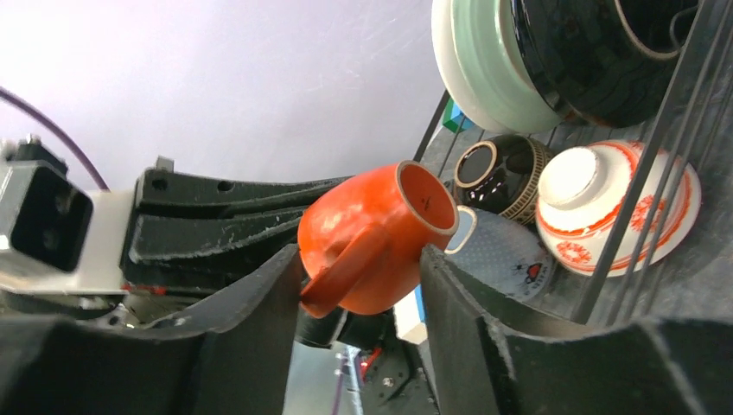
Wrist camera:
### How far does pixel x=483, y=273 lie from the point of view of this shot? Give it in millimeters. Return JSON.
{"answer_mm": 308}

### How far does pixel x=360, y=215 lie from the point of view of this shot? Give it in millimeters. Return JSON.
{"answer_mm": 149}

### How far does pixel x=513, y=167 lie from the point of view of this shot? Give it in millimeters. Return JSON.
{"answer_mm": 359}

